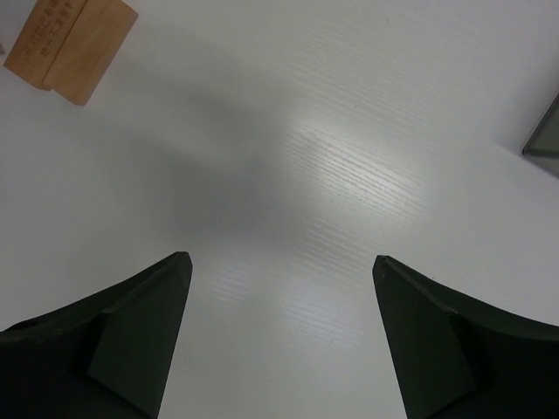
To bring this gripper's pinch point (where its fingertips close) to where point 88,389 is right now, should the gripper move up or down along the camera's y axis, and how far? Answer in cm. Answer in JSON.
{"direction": "down", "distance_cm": 1.6}

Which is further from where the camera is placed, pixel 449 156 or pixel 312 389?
pixel 312 389

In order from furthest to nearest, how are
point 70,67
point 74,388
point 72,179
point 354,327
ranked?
point 354,327, point 72,179, point 70,67, point 74,388

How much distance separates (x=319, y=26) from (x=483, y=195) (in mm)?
180

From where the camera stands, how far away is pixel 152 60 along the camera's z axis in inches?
9.41

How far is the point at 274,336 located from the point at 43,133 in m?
0.24

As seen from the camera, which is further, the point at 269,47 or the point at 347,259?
the point at 347,259

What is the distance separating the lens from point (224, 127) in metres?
0.25

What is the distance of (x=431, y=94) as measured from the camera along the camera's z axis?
0.825 feet

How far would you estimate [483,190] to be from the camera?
0.27 m

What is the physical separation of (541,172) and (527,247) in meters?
0.06

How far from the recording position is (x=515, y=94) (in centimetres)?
25.4

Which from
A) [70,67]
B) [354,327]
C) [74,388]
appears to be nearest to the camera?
[74,388]

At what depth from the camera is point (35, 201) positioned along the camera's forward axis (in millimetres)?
257

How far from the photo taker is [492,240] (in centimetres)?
27.9

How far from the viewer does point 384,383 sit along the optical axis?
12.02 inches

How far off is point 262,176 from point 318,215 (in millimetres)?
53

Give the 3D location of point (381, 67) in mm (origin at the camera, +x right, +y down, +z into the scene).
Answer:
(69, -105, 246)

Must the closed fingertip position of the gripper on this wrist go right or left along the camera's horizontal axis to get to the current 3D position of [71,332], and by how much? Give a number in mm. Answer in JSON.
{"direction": "left", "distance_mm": 40}

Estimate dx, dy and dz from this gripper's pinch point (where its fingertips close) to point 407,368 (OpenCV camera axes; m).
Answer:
(0.042, 0.029, -0.039)

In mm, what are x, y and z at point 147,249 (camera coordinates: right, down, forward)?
(-109, 28, 269)

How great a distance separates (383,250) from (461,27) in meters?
0.17

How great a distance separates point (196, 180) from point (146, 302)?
167 millimetres

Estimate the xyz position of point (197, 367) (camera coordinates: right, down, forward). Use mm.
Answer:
(-76, 132, 294)

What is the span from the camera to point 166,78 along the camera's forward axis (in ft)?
0.80

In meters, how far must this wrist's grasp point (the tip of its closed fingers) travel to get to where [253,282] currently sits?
0.14
